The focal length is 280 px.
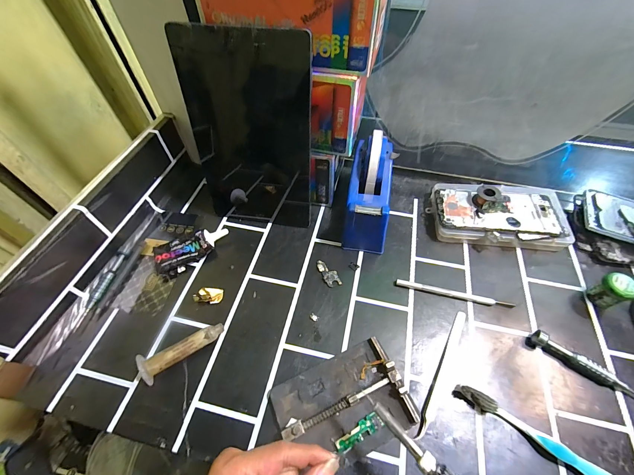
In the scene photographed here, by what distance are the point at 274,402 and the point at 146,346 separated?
161 millimetres

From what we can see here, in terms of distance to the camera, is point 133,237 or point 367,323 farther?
point 133,237

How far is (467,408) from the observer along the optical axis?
28.4cm

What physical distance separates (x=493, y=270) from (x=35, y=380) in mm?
551

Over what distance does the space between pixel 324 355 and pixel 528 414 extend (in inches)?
8.30

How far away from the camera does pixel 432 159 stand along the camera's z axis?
49.6 cm

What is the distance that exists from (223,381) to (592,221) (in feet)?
1.656

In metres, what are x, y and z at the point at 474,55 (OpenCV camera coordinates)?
(0.187, -0.217, 0.336)

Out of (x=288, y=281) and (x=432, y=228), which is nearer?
(x=288, y=281)

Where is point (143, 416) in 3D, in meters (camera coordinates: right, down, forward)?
(-0.175, 0.182, 0.286)

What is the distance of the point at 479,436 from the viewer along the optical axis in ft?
0.891

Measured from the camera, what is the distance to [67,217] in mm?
316

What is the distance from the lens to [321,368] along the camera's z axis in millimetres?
301

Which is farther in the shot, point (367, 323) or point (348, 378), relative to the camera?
point (367, 323)

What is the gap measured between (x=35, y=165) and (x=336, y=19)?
0.683 metres

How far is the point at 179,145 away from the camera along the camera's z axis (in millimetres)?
465

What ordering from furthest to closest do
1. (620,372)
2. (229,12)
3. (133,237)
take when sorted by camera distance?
(133,237)
(620,372)
(229,12)

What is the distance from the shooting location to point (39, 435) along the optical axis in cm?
79.2

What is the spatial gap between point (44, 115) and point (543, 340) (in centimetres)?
99.1

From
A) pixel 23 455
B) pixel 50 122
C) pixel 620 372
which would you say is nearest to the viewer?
pixel 620 372

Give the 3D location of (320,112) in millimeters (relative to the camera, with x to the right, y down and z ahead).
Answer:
(4, -144, 324)

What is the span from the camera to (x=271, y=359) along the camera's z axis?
315mm

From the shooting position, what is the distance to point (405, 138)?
43.0cm
